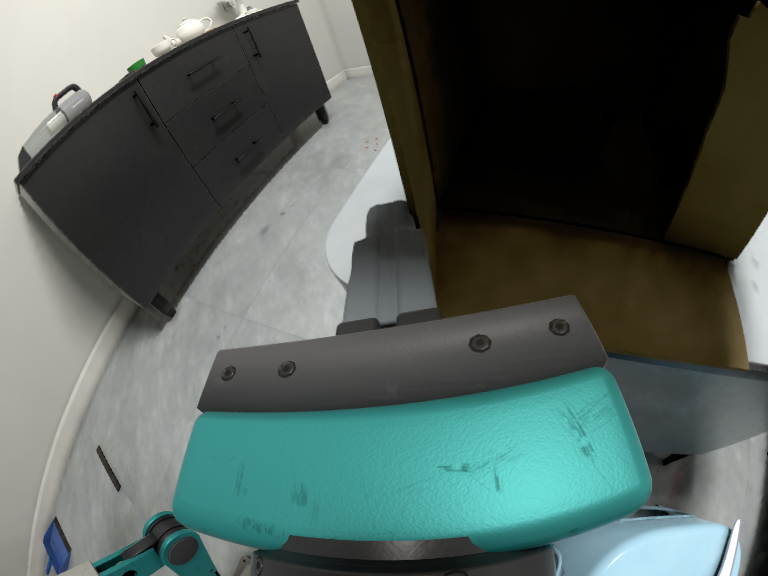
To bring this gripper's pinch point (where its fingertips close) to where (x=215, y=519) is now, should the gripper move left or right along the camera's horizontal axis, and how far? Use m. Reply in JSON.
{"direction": "left", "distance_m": 0.037}

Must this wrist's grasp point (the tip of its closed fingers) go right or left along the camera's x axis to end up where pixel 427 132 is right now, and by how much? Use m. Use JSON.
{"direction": "right", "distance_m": 0.024}

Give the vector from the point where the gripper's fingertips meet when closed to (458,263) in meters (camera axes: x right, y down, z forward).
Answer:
(0.044, 0.014, 0.049)

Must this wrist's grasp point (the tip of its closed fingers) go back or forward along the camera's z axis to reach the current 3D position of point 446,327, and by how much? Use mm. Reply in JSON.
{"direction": "back", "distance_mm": 84}

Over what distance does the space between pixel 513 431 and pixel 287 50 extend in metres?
1.764

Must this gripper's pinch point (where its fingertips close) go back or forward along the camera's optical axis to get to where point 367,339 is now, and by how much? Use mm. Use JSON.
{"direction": "back", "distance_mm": 81}

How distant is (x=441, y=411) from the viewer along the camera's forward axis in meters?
0.051

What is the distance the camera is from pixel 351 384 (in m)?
0.061

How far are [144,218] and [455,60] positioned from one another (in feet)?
3.522

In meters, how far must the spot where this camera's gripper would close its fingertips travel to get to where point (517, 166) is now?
0.168

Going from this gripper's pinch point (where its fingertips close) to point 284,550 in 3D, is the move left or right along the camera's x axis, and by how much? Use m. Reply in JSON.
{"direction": "left", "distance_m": 0.021}

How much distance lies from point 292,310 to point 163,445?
641 mm

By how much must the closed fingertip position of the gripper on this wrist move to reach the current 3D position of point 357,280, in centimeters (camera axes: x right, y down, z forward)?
(-1.4, 2.8, -4.9)

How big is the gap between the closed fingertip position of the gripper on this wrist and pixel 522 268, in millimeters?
92

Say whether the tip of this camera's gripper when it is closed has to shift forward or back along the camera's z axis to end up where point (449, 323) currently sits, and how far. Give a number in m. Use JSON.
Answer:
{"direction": "back", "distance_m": 0.084}

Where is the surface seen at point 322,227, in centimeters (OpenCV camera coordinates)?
(-22.7, -22.4, 112.0)

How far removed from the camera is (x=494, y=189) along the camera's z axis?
234 mm

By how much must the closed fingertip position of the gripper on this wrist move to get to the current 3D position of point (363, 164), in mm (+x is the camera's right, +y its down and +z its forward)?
(-97, -524, 1169)

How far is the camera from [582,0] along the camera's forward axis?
19.8cm

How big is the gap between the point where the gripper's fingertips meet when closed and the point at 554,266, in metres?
0.110
